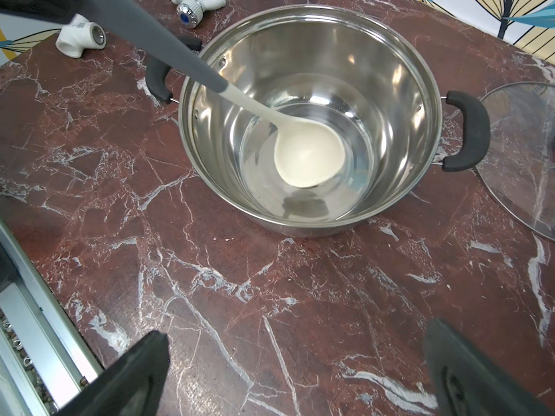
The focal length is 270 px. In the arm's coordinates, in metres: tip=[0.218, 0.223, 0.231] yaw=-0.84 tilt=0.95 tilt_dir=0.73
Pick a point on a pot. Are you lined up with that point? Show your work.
Pot: pixel (318, 62)
Where the gripper would land if it went straight down: (294, 334)
Offset right in the image ≈ 0.028 m
Offset up in the image ≈ 0.299 m
Image right, in the arm's axes = (cos(yaw), sin(yaw)) = (cos(-0.84), sin(-0.84)) = (0.667, -0.745)
Image up, in the arm's axes = (-sin(yaw), cos(yaw)) = (0.745, 0.667)
Move = offset right * image right + offset up * image up = 0.028 * (0.667, -0.745) + 0.299 * (0.745, 0.667) = (0.241, 0.179) m
Goal = tip + move = (0.218, 0.223) + (0.241, 0.179) = (0.459, 0.402) m
Distance to move = sqrt(0.241^2 + 0.179^2) = 0.300 m
Lined up (within 0.02 m)? 0.300 >= 0.02, so no
